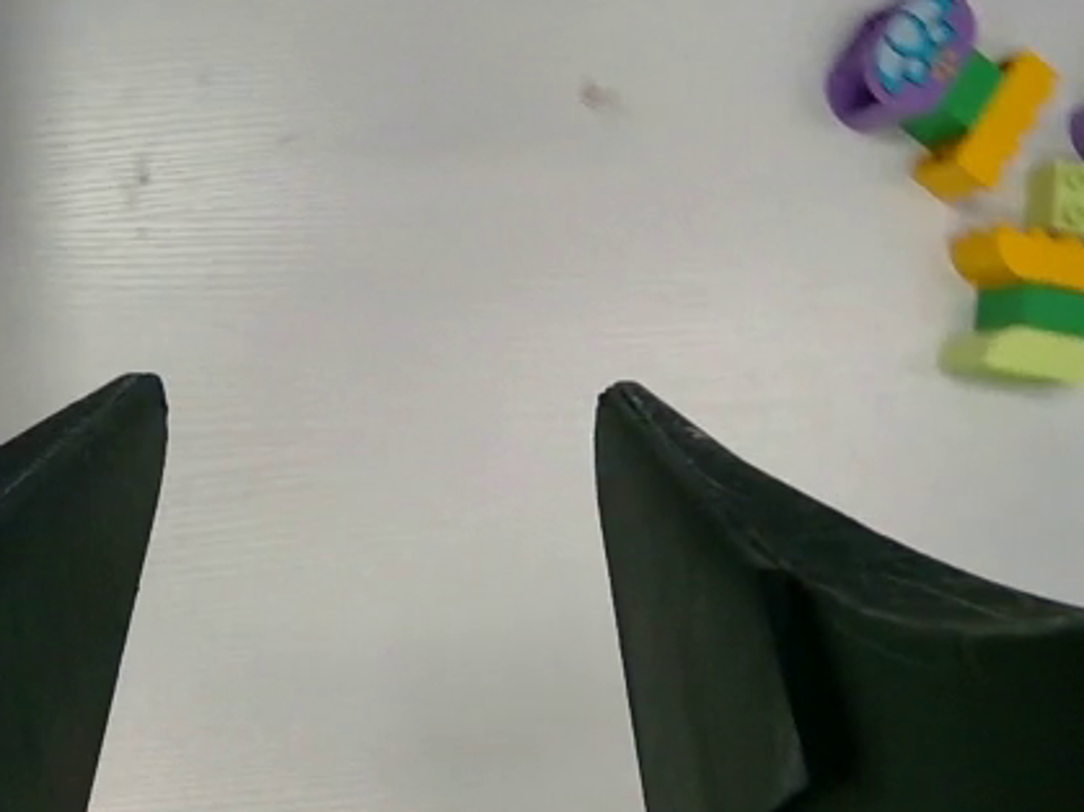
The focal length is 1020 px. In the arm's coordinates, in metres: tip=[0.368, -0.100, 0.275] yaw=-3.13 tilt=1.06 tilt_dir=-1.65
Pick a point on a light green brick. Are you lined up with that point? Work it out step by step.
Light green brick: pixel (1077, 197)
Spot straight below the gripper: (287, 435)
Gap right in the picture ≈ 0.338 m
Gap up in the picture ≈ 0.105 m
Picture right, in the arm's axes = (cos(yaw), sin(yaw)) = (cos(-3.13), sin(-3.13)) = (-1.000, -0.012)
Picture up, in the arm's axes = (-sin(yaw), cos(yaw)) = (0.012, -1.000)
Move = gap right × picture right + gap up × picture up = 0.338 × (-1.000, -0.012) + 0.105 × (0.012, -1.000) = (-0.337, -0.109) m
Goal = tip + move = (0.368, -0.100) + (-0.337, -0.109) = (0.031, -0.209) m
Length of the move = √((-0.337)² + (-0.109)²) = 0.354 m
Lined up (within 0.02 m)? 0.354 ≥ 0.02, so no
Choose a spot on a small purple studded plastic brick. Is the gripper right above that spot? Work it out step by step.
Small purple studded plastic brick: pixel (893, 73)
Spot straight below the gripper: (287, 435)
Gap right in the picture ≈ 0.245 m
Gap up in the picture ≈ 0.150 m
Picture right, in the arm's axes = (cos(yaw), sin(yaw)) = (cos(-3.13), sin(-3.13)) = (-1.000, -0.012)
Picture up, in the arm's axes = (-sin(yaw), cos(yaw)) = (0.012, -1.000)
Move = gap right × picture right + gap up × picture up = 0.245 × (-1.000, -0.012) + 0.150 × (0.012, -1.000) = (-0.243, -0.153) m
Goal = tip + move = (0.368, -0.100) + (-0.243, -0.153) = (0.125, -0.253) m
Length of the move = √((-0.243)² + (-0.153)²) = 0.287 m
Lined up (within 0.02 m)? 0.287 ≥ 0.02, so no
